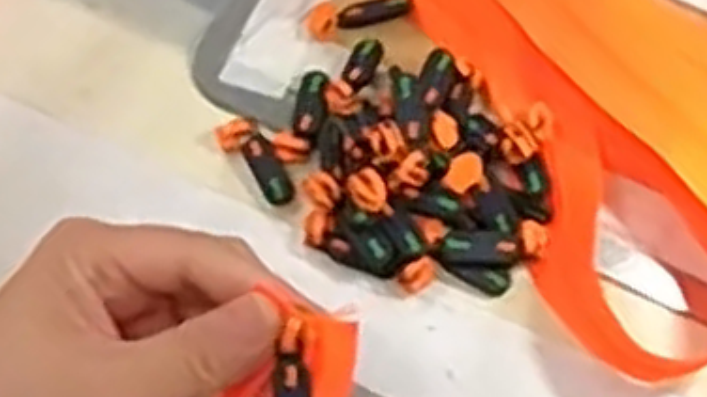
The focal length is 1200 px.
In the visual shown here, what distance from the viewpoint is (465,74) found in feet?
1.40

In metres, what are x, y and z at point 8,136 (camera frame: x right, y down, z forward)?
(-0.123, -0.022, 0.429)

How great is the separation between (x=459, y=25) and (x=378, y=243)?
3.61 inches

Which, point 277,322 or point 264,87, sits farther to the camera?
point 264,87

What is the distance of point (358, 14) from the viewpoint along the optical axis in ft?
1.45

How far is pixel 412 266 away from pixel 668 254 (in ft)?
0.29

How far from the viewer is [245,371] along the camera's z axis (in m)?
0.34

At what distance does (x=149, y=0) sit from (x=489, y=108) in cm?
13.4

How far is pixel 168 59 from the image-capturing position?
44.3 centimetres

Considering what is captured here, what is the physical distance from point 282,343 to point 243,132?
0.12 meters

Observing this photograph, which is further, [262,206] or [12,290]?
[262,206]

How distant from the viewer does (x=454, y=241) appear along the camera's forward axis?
0.40 m

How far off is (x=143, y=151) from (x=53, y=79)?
0.05 m

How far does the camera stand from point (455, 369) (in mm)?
401

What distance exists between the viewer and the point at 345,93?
420 millimetres

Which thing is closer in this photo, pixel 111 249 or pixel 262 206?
pixel 111 249

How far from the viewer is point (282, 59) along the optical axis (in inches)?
17.17

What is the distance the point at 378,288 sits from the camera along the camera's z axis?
41.0 cm

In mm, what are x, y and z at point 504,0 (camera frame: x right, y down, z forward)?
(54, -70, 429)

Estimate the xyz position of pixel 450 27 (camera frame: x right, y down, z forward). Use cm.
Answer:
(3.5, -6.2, 43.9)

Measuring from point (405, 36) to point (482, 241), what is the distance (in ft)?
0.28
